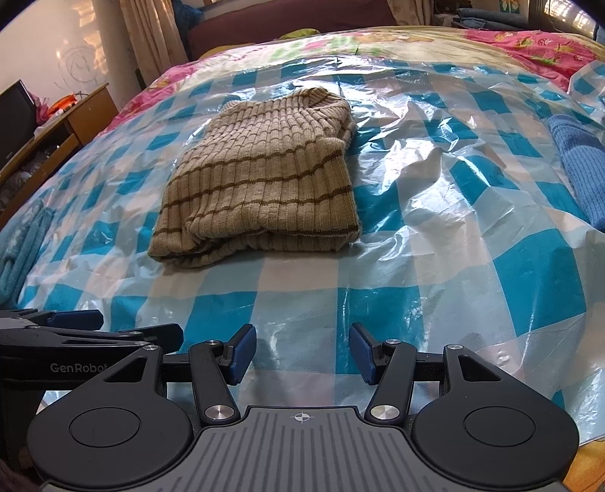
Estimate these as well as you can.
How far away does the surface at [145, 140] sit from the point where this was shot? 43.4 centimeters
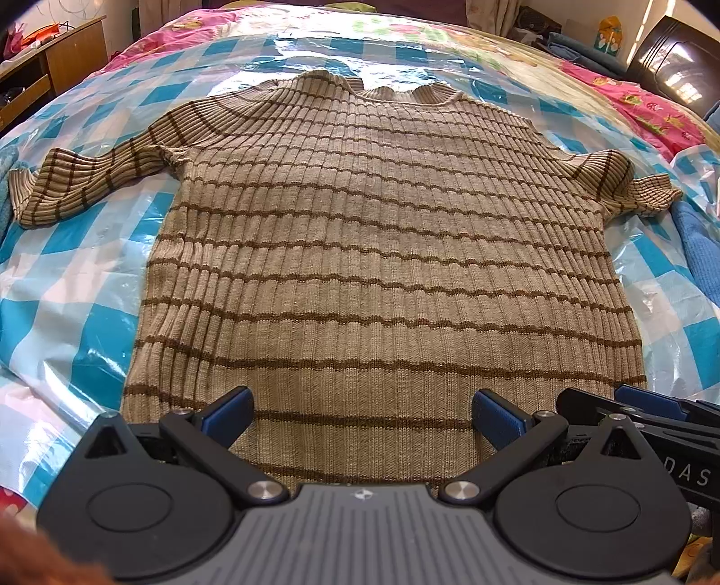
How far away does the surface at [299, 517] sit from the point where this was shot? 5.2 centimeters
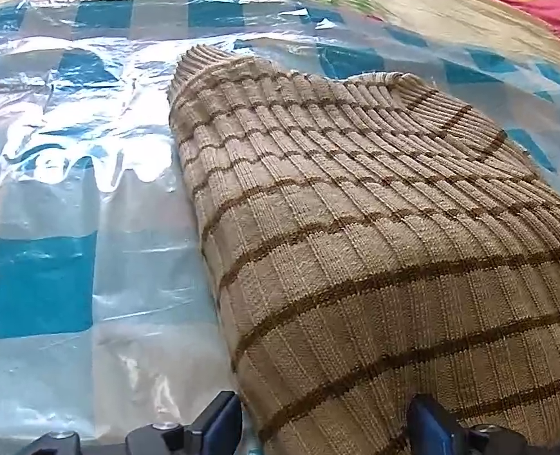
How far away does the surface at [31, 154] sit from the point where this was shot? 26.1 centimeters
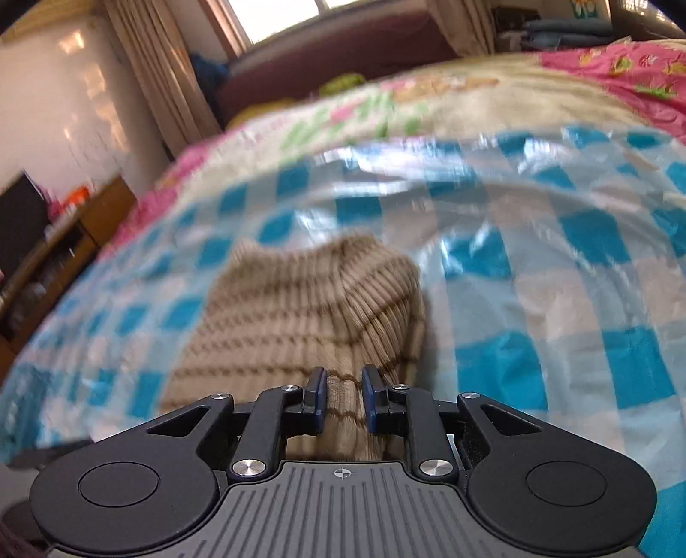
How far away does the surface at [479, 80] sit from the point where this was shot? 58.4 centimeters
